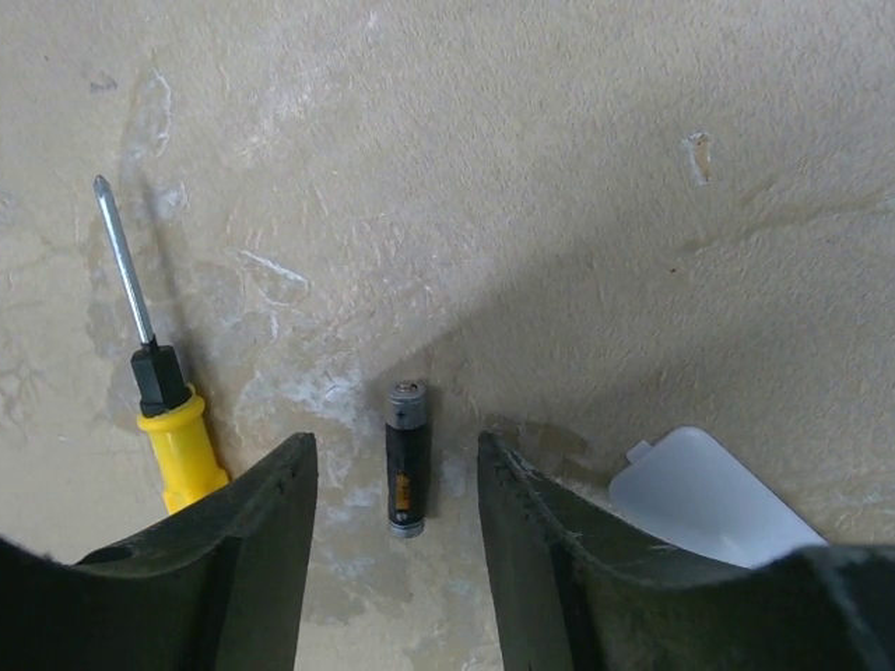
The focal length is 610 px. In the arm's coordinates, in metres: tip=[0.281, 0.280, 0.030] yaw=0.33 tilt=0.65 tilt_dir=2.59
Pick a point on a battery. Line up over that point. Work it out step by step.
Battery: at (407, 457)
Spot straight below the gripper: (405, 442)
Gap right in the picture ≈ 0.000 m
Gap up in the picture ≈ -0.005 m
Picture right, in the arm's axes = (cos(yaw), sin(yaw)) = (cos(0.33), sin(0.33)) = (0.946, 0.324)
Picture up, in the arm's axes = (-sin(yaw), cos(yaw)) = (-0.324, 0.946)
Move = gap right * picture right + gap up * picture up = 0.000 * (0.946, 0.324) + (-0.005) * (-0.324, 0.946) = (0.002, -0.005) m
Target = tip + move = (0.281, 0.280) + (0.002, -0.005) = (0.283, 0.275) m
Distance to move = sqrt(0.002^2 + (-0.005)^2) = 0.005 m
Lined up already (within 0.02 m)? 0.005 < 0.02, so yes
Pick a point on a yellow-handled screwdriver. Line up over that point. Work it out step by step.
Yellow-handled screwdriver: at (161, 386)
Spot straight below the gripper: (405, 442)
Gap right in the picture ≈ -0.070 m
Gap up in the picture ≈ 0.005 m
Picture right, in the arm's axes = (cos(yaw), sin(yaw)) = (cos(0.33), sin(0.33)) = (0.946, 0.324)
Picture up, in the arm's axes = (-sin(yaw), cos(yaw)) = (-0.324, 0.946)
Move = gap right * picture right + gap up * picture up = -0.070 * (0.946, 0.324) + 0.005 * (-0.324, 0.946) = (-0.068, -0.018) m
Target = tip + move = (0.281, 0.280) + (-0.068, -0.018) = (0.213, 0.262) m
Distance to move = sqrt((-0.068)^2 + (-0.018)^2) = 0.070 m
Lined up already (within 0.02 m)? 0.070 >= 0.02, so no
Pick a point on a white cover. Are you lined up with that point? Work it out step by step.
White cover: at (709, 496)
Spot straight below the gripper: (405, 442)
Gap right in the picture ≈ 0.070 m
Gap up in the picture ≈ -0.002 m
Picture right, in the arm's axes = (cos(yaw), sin(yaw)) = (cos(0.33), sin(0.33)) = (0.946, 0.324)
Picture up, in the arm's axes = (-sin(yaw), cos(yaw)) = (-0.324, 0.946)
Move = gap right * picture right + gap up * picture up = 0.070 * (0.946, 0.324) + (-0.002) * (-0.324, 0.946) = (0.067, 0.021) m
Target = tip + move = (0.281, 0.280) + (0.067, 0.021) = (0.348, 0.301) m
Distance to move = sqrt(0.067^2 + 0.021^2) = 0.070 m
Lined up (within 0.02 m)? 0.070 >= 0.02, so no
